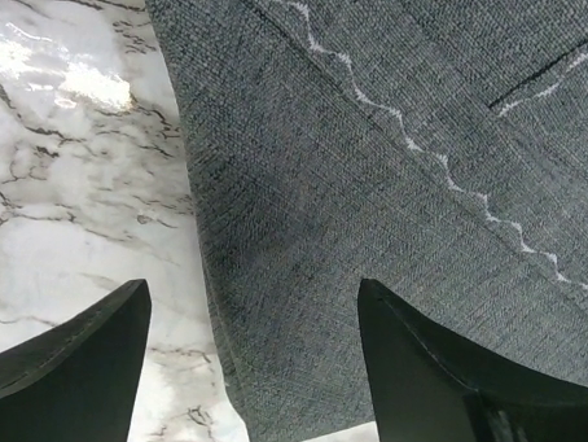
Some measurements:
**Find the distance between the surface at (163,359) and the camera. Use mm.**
206 mm

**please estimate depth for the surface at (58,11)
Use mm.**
138 mm

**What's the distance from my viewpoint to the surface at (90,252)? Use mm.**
177 mm

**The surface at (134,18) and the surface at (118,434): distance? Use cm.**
11.0 cm

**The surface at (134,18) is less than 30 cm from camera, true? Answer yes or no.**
Yes

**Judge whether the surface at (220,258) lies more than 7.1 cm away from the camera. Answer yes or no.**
Yes

